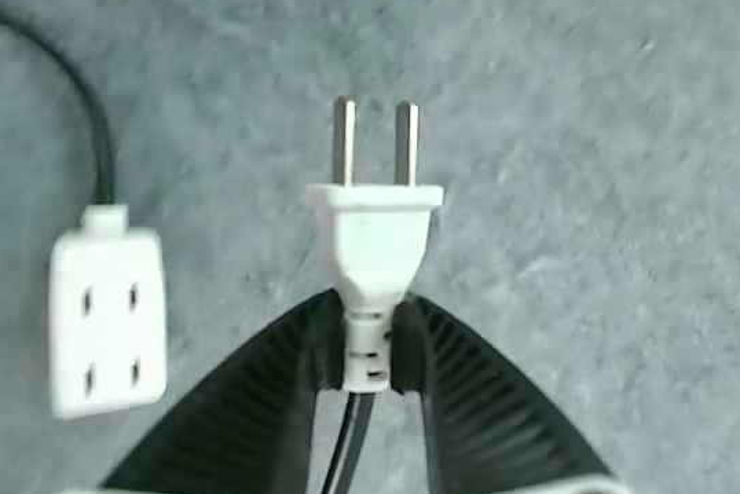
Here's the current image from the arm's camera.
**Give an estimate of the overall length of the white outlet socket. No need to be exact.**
0.06 m

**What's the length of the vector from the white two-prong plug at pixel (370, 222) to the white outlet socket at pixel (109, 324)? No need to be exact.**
0.12 m

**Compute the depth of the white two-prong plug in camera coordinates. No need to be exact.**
0.13 m

